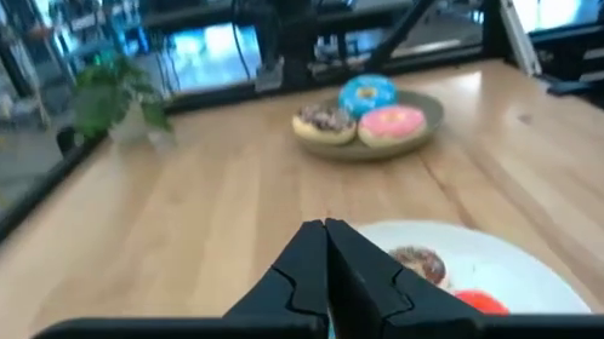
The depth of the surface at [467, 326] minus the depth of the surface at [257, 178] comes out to -43.7 centimeters.
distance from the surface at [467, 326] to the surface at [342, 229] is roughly 5.9 centimeters
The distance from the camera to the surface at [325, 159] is 48.9 centimeters.
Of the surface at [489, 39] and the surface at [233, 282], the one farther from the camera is the surface at [489, 39].
